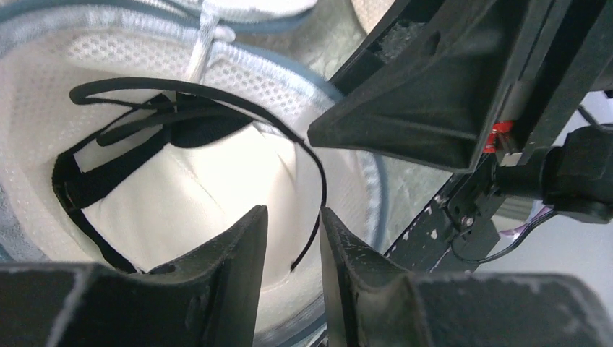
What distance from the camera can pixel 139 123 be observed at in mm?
195

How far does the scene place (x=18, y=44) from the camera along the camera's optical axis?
0.123 m

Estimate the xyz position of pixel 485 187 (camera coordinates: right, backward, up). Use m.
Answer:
(0.221, -0.381, -0.015)

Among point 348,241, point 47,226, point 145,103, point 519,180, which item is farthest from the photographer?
point 519,180

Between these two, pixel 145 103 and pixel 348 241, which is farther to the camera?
pixel 145 103

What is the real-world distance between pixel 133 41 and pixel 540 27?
15.5 cm

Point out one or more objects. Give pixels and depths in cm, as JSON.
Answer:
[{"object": "bra", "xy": [195, 181], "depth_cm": 21.7}]

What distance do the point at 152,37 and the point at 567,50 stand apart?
0.159 meters

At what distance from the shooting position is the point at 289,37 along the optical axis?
10.62 inches

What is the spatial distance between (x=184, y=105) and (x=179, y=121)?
0.042 feet

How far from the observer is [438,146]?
0.490 feet

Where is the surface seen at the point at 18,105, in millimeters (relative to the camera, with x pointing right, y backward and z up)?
(-128, -138, 31)

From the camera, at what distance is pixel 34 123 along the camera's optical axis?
0.148m

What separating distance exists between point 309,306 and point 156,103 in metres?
0.154

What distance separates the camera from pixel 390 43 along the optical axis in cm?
14.3

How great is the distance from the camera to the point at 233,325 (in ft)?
0.243

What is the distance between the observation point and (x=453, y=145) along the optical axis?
0.147 meters

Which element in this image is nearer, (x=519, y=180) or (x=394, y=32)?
(x=394, y=32)
